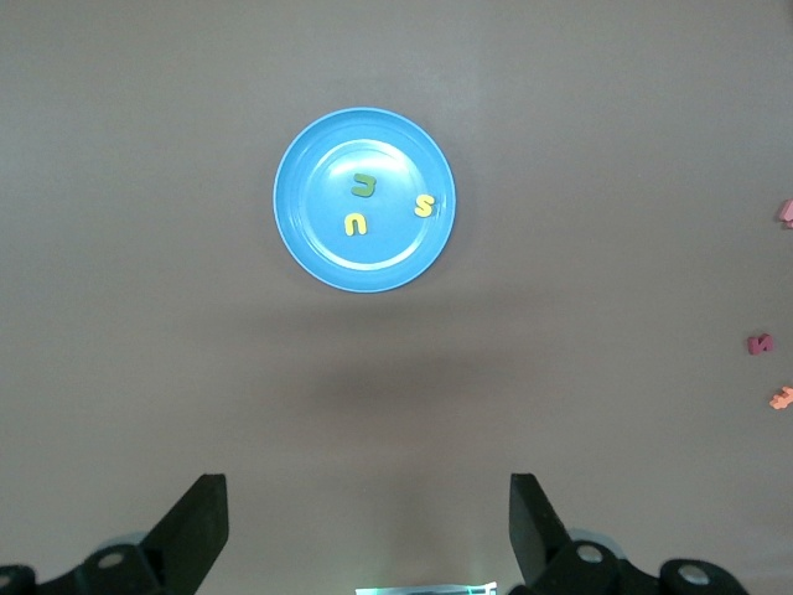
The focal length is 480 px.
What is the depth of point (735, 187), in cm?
54.4
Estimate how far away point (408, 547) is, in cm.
64.4
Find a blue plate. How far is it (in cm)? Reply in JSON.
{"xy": [364, 201], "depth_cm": 53.8}
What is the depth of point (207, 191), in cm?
53.8
